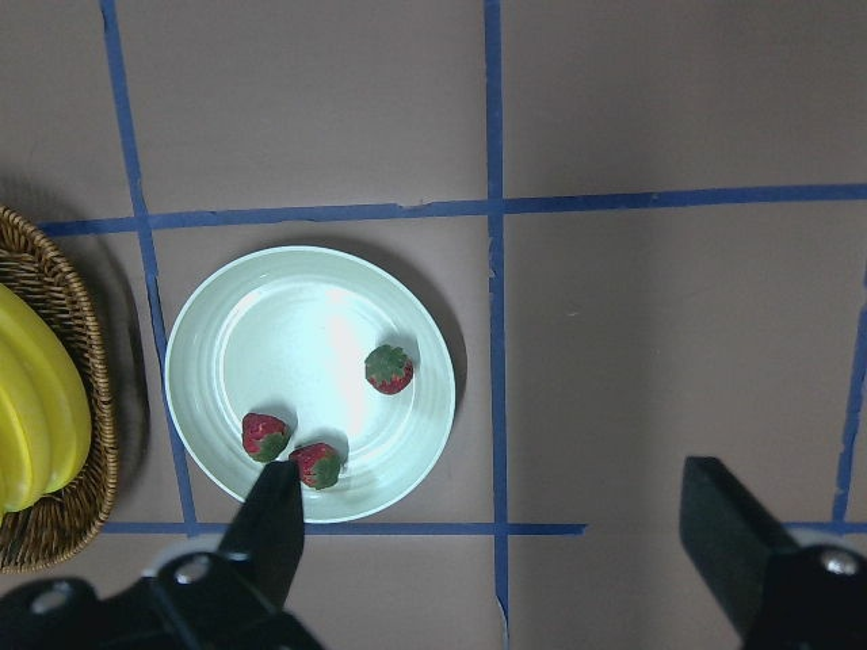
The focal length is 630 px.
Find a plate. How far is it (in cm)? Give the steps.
Position in the image: (275, 335)
Endpoints: (169, 338), (450, 426)
Apparent span = sqrt((450 - 169)^2 + (426 - 338)^2) = 294 px
True span: about 19.5 cm
Depth = focal length * true span / apparent span = 630 * 19.5 / 294 = 41.8 cm
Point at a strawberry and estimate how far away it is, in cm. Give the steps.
Position in the image: (386, 364)
Endpoints: (372, 352), (405, 385)
Apparent span = sqrt((405 - 372)^2 + (385 - 352)^2) = 47 px
True span: about 3.1 cm
Depth = focal length * true span / apparent span = 630 * 3.1 / 47 = 41.6 cm
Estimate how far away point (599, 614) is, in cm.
48.1
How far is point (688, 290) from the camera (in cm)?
41.0
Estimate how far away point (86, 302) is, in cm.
40.3
